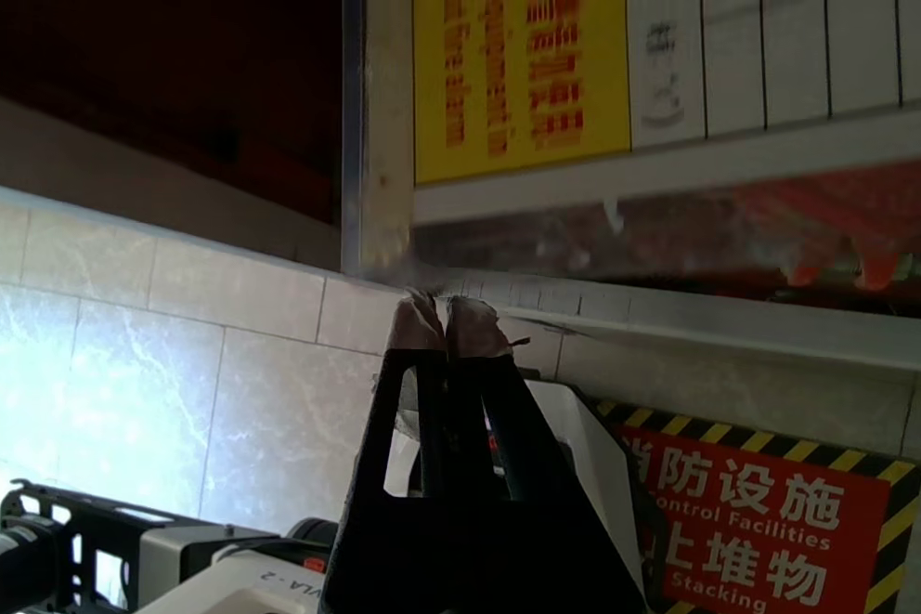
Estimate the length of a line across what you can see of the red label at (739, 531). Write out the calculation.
Actual size ≈ 31.0 cm
Opposite edges: (722, 613), (757, 453)
Size in pixels = √((757 - 722)² + (613 - 453)²) = 164 px
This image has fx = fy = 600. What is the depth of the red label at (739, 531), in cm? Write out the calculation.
Distance = focal length · actual size / size in pixels = 600 · 31.0 / 164 = 113.4 cm
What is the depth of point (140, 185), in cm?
16.7
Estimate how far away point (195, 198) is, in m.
0.19
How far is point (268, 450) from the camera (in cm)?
167.6
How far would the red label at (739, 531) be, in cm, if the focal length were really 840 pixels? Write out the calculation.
Distance = focal length · actual size / size in pixels = 840 · 31.0 / 164 = 158.8 cm
